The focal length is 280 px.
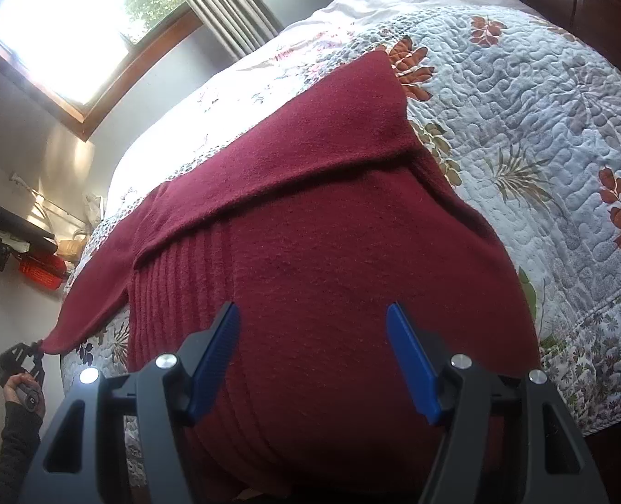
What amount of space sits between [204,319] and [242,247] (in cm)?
7.9

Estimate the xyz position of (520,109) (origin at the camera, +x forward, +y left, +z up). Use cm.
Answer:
(24.9, -26.6, 17.6)

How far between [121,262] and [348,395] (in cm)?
41.1

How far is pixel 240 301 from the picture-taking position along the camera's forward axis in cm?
24.2

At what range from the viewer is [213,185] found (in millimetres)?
312

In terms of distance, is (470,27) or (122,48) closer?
(470,27)

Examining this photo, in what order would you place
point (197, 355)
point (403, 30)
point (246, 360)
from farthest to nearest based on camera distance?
point (403, 30)
point (246, 360)
point (197, 355)

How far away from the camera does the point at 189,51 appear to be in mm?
1386

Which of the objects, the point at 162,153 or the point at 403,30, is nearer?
the point at 403,30

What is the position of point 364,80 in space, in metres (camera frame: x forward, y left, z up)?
(0.273, -0.061, 0.194)

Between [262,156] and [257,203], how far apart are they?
5.9cm

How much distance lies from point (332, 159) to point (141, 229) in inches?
12.51

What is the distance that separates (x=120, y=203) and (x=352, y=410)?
52.42 inches

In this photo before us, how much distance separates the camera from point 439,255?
0.682 feet

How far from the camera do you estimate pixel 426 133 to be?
0.30 m

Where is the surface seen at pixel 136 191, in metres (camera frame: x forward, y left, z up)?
(1.048, 0.766, 0.255)

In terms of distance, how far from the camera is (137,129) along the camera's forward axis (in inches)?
68.25

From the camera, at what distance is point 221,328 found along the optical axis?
10.1cm

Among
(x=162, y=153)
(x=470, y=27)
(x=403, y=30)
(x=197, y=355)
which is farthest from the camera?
(x=162, y=153)

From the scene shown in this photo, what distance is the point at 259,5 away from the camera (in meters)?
1.16

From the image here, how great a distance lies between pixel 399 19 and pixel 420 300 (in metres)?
0.46

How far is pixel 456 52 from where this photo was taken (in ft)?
0.96

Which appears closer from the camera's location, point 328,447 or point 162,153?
point 328,447
